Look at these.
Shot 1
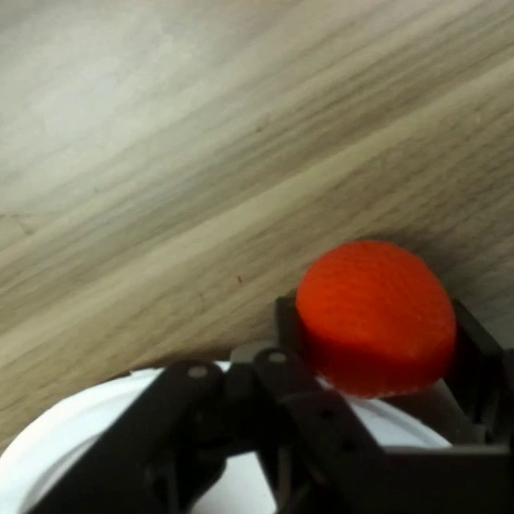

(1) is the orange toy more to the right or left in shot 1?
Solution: right
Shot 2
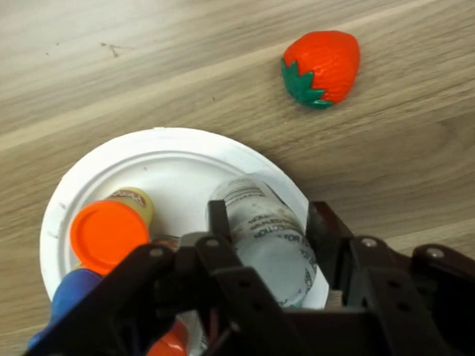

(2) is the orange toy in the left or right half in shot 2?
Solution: right
